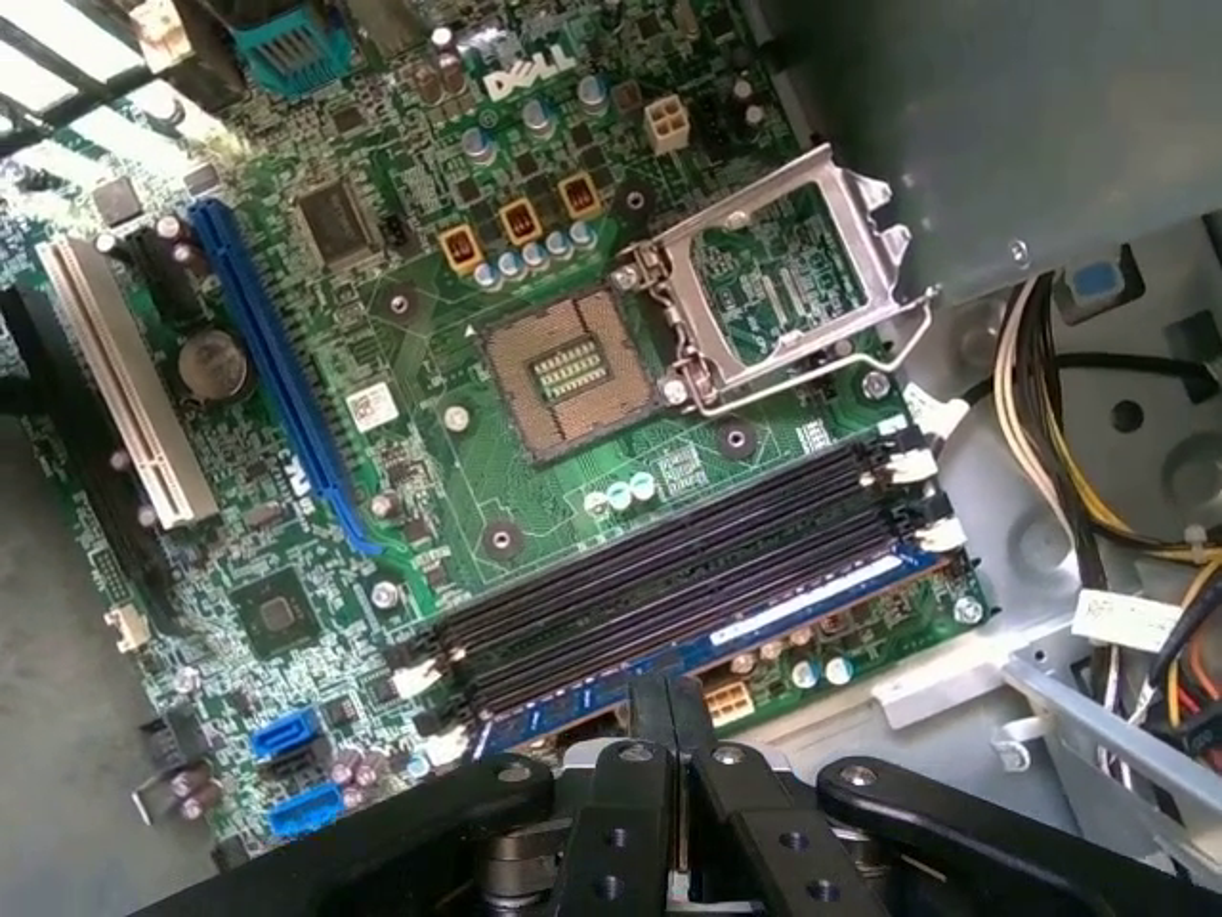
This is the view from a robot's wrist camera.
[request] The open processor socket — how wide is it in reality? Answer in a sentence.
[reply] The breadth of the open processor socket is about 4.0 cm.
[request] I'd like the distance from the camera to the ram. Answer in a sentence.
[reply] The camera's distance to the ram comes out to 19.6 cm.
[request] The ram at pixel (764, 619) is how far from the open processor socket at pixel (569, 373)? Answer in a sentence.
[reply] The open processor socket and the ram sit about 8.8 cm from each other.
